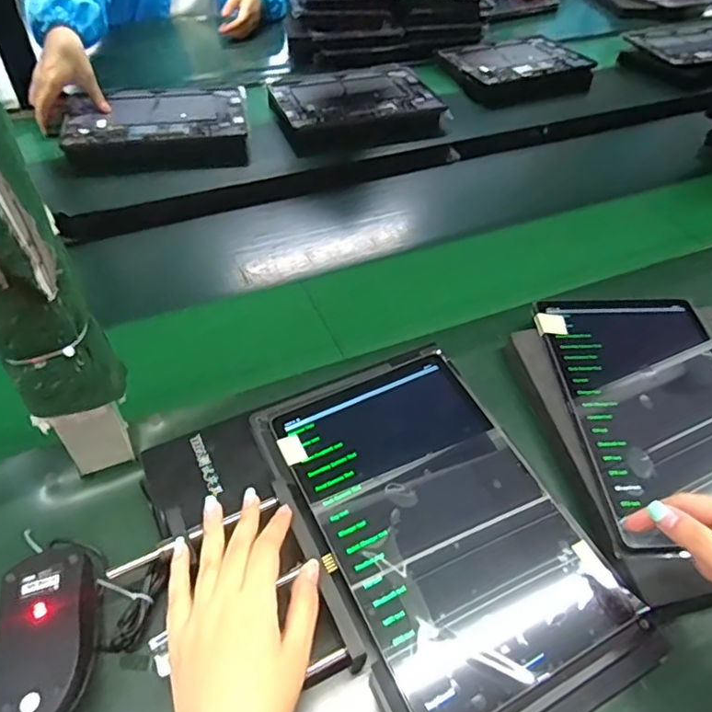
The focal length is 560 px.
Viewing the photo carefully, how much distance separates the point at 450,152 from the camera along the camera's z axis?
843 millimetres

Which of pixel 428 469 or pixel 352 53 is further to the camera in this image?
pixel 352 53

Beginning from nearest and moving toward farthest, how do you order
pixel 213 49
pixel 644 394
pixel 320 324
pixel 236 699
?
1. pixel 236 699
2. pixel 644 394
3. pixel 320 324
4. pixel 213 49

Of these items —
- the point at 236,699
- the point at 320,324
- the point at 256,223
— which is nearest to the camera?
the point at 236,699

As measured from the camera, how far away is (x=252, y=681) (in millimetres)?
305

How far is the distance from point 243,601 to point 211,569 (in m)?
0.034

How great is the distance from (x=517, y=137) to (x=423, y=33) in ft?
1.073

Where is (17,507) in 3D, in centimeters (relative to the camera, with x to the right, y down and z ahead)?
(-26.3, 11.8, 44.1)

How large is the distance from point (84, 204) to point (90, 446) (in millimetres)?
634

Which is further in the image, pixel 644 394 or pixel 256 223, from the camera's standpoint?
pixel 256 223

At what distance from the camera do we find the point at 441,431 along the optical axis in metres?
0.464

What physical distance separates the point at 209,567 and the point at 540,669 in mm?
219

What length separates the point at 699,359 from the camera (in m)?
0.532

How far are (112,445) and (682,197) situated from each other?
0.789 m

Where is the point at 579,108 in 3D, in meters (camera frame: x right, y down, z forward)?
(0.419, -0.466, 1.053)

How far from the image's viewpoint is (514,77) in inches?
39.42

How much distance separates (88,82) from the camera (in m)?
0.832

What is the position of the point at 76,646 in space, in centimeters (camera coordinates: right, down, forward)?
(-17.4, 18.1, 35.4)

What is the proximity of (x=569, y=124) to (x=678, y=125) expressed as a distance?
0.515 feet

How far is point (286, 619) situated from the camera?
0.341m

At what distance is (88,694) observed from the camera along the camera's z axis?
0.369 metres

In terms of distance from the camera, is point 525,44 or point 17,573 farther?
point 525,44

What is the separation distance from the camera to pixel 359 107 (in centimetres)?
89.7
